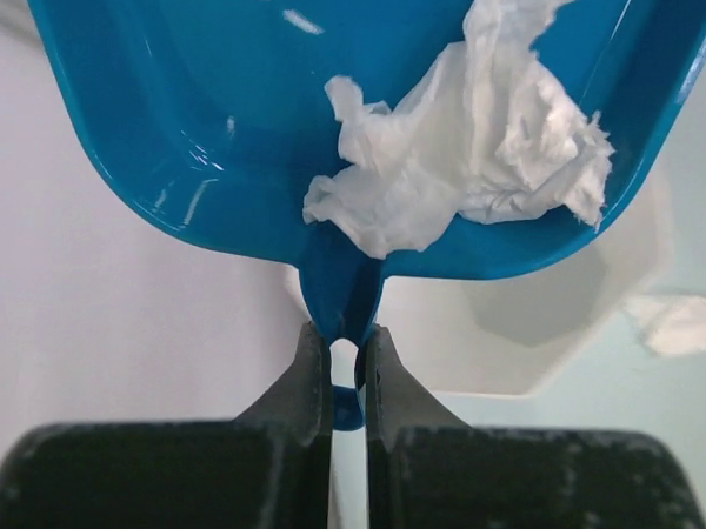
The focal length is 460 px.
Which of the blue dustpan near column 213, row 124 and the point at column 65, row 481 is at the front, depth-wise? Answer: point at column 65, row 481
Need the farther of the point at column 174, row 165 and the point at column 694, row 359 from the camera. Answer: point at column 694, row 359
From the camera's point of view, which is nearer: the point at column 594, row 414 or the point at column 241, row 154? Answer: point at column 241, row 154
